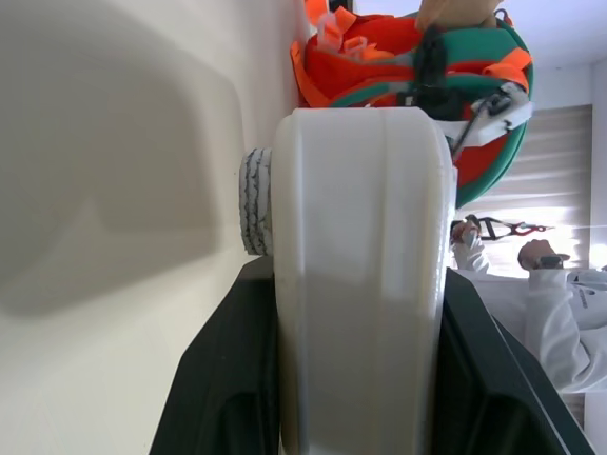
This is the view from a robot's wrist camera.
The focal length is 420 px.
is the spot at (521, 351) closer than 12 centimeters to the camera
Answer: yes
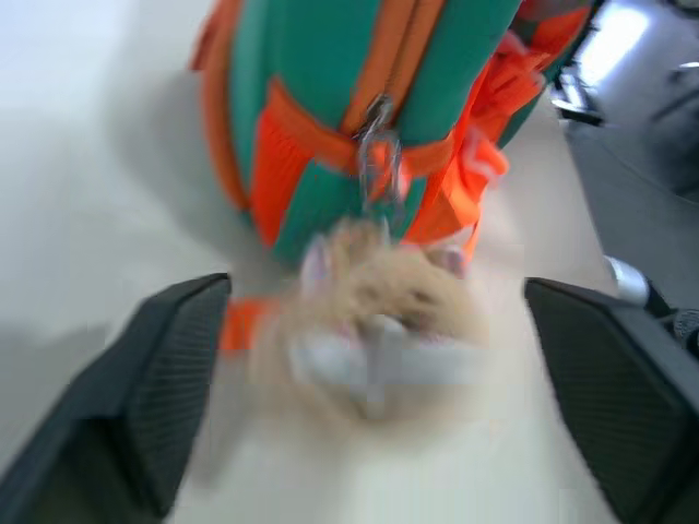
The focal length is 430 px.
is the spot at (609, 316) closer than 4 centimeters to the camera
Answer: no
